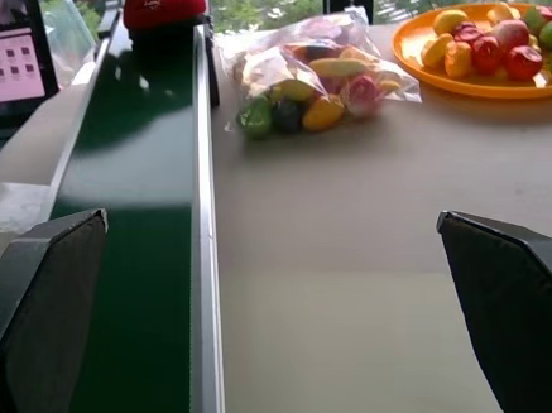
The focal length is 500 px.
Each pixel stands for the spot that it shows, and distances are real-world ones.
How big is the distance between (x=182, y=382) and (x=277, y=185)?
232 millimetres

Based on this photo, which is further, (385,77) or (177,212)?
(385,77)

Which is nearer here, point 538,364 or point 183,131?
point 538,364

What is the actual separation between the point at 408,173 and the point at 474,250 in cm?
31.1

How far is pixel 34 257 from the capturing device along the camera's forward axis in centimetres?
7.1

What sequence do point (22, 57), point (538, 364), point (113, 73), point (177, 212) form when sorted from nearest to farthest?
point (538, 364) < point (177, 212) < point (113, 73) < point (22, 57)

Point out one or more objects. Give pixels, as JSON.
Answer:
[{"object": "green conveyor", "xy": [145, 226]}]

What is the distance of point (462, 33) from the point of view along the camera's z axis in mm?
508

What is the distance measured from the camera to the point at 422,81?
498mm

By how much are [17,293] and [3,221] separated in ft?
1.187

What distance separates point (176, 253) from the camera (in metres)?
0.237

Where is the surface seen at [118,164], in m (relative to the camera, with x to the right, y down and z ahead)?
(-0.099, -0.026, 0.306)

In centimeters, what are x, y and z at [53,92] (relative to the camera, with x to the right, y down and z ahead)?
(-29.5, -15.1, 63.7)

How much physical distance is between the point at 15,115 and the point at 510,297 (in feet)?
2.300

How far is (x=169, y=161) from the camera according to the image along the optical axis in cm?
30.1

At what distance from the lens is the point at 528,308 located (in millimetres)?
78

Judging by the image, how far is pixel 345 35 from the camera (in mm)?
476

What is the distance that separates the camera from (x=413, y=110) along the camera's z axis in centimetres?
46.4
